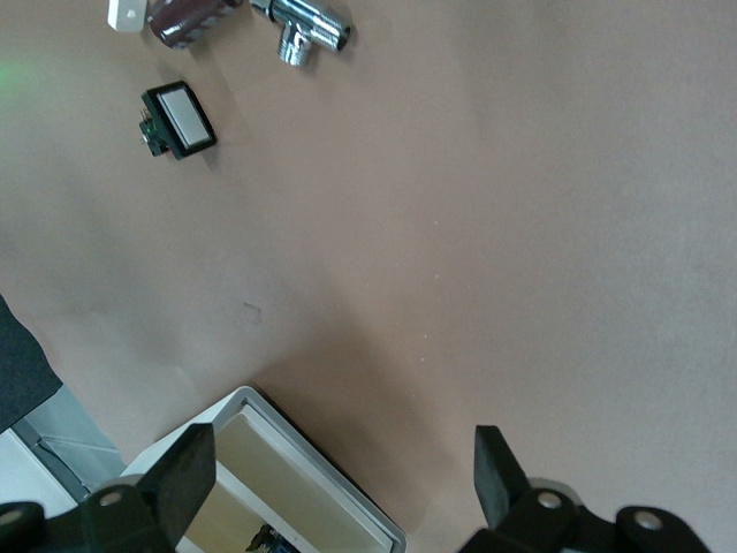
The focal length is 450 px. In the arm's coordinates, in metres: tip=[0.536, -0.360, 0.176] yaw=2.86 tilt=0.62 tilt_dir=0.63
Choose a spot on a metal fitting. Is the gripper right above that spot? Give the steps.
Metal fitting: pixel (311, 23)
Going straight down, the gripper lands at: (461, 240)
Error right in the picture: about -0.095 m
Error up in the picture: about 0.130 m
Picture right, in the arm's axes = (cos(yaw), sin(yaw)) = (cos(2.86), sin(2.86)) = (-0.961, 0.278)
Picture up, in the arm's axes = (-sin(yaw), cos(yaw)) = (-0.278, -0.961)
Move = error right * picture right + error up * picture up = -0.095 * (-0.961, 0.278) + 0.130 * (-0.278, -0.961) = (0.055, -0.151) m
Target = tip + move = (0.536, -0.360) + (0.055, -0.151) = (0.591, -0.511) m
Distance to move = sqrt(0.055^2 + (-0.151)^2) = 0.161 m
Lined up (within 0.02 m)? 0.161 >= 0.02, so no
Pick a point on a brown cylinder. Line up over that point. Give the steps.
Brown cylinder: pixel (177, 22)
Going straight down, the gripper lands at: (461, 240)
Error right in the picture: about -0.190 m
Error up in the picture: about 0.130 m
Picture right, in the arm's axes = (cos(yaw), sin(yaw)) = (cos(2.86), sin(2.86)) = (-0.961, 0.278)
Picture up, in the arm's axes = (-sin(yaw), cos(yaw)) = (-0.278, -0.961)
Move = error right * picture right + error up * picture up = -0.190 * (-0.961, 0.278) + 0.130 * (-0.278, -0.961) = (0.146, -0.178) m
Target = tip + move = (0.536, -0.360) + (0.146, -0.178) = (0.682, -0.538) m
Distance to move = sqrt(0.146^2 + (-0.178)^2) = 0.230 m
Lined up before moving (within 0.02 m)? 0.230 >= 0.02, so no
